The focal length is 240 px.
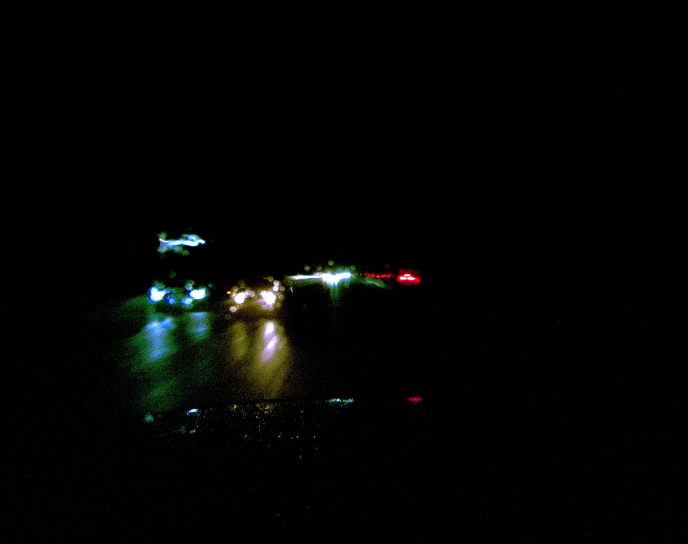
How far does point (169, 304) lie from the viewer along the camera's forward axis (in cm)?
1154

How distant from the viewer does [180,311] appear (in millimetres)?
11592

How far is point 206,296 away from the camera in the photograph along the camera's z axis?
1163 centimetres

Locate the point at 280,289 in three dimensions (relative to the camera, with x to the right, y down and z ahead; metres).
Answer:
(-2.80, 0.66, 10.42)

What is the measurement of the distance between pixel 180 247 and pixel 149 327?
4.67 meters

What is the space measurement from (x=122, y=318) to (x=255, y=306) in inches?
246

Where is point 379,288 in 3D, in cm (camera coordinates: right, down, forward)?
(302, 120, 2108)

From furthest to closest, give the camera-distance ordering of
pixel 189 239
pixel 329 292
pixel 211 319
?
pixel 329 292
pixel 189 239
pixel 211 319

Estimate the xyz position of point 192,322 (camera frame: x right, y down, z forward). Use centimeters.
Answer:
(-569, 179, 899)

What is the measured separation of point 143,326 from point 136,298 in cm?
835

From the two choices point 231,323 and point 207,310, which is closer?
point 231,323

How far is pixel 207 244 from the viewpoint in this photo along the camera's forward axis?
11935 mm

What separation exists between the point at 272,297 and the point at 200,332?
9.22ft

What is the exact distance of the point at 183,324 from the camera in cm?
873

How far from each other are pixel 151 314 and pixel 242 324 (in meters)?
6.05

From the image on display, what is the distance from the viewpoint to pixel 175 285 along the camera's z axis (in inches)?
452

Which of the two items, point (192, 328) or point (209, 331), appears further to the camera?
point (192, 328)

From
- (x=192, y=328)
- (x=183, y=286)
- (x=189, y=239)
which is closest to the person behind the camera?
(x=192, y=328)

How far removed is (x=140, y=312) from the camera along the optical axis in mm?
12031

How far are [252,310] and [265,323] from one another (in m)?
0.76

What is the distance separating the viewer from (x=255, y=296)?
9.38 m

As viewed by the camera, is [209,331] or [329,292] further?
[329,292]

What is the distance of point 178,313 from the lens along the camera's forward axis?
446 inches
